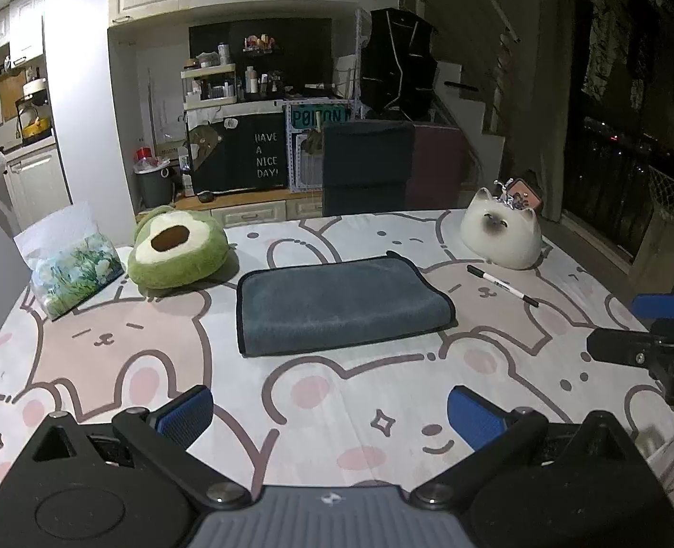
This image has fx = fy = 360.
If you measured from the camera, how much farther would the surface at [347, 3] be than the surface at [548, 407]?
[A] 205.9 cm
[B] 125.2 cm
[B]
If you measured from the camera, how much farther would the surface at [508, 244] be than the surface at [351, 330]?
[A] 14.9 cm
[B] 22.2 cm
[A]
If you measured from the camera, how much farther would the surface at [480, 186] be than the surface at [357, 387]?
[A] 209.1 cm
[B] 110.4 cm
[A]
